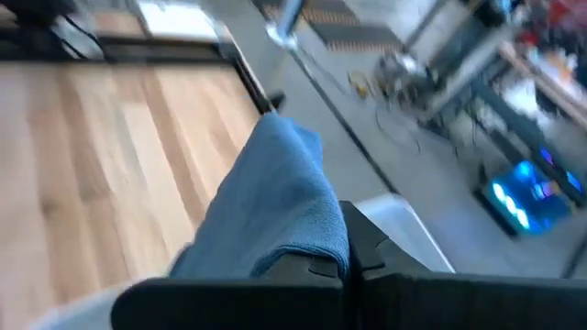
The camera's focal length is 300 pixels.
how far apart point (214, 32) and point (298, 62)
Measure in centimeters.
196.1 centimeters.
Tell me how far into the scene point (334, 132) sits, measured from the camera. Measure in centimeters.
224.4 centimeters.
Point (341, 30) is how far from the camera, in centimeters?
336.1 centimeters.
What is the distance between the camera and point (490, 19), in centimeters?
269.7 centimeters.
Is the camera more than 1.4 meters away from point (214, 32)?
No.
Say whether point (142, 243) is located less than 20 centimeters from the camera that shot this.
No.
